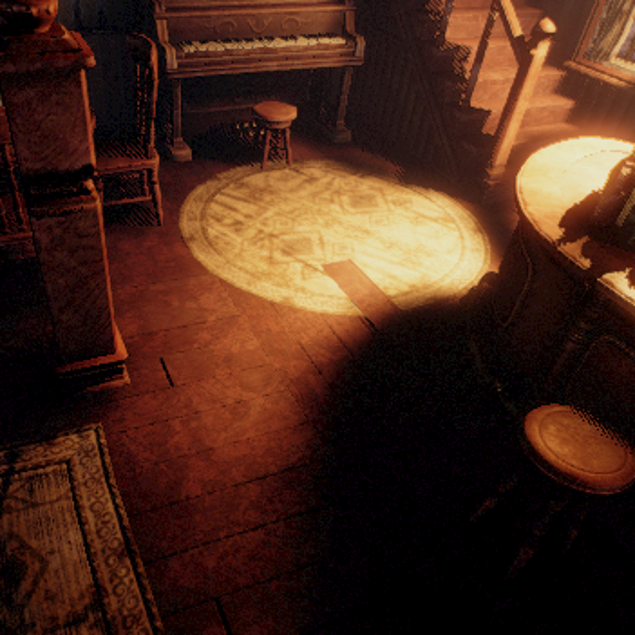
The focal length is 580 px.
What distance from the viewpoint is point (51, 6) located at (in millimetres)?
2047

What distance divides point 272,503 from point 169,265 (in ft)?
6.82

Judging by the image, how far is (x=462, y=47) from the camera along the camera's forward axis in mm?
5619

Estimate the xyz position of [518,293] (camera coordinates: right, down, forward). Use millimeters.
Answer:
(1010, -98, 3232)

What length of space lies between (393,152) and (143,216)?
2.73 m

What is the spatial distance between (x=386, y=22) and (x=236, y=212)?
285 cm

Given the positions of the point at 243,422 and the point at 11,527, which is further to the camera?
the point at 243,422

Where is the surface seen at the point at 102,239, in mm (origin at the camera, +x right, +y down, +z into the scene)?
(-987, -346, 2561)

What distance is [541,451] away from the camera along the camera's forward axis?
85.9 inches

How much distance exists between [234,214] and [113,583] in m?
3.18

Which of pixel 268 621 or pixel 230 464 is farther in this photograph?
pixel 230 464

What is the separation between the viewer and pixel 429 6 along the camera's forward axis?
583 centimetres

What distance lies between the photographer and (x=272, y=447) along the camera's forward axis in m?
2.88

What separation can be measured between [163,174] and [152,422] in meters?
2.96

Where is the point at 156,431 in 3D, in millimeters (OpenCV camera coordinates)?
(-835, 591, 2839)

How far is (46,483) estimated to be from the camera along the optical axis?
96.4 inches

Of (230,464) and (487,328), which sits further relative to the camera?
(487,328)

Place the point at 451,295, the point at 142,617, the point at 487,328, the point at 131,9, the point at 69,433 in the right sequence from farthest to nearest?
1. the point at 131,9
2. the point at 451,295
3. the point at 487,328
4. the point at 69,433
5. the point at 142,617

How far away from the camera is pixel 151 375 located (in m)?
3.15

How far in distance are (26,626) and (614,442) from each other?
7.52 feet

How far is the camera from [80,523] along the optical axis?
2321 millimetres

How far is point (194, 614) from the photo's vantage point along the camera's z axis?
2136mm

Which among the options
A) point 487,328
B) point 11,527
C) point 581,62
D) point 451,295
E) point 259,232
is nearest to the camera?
point 11,527
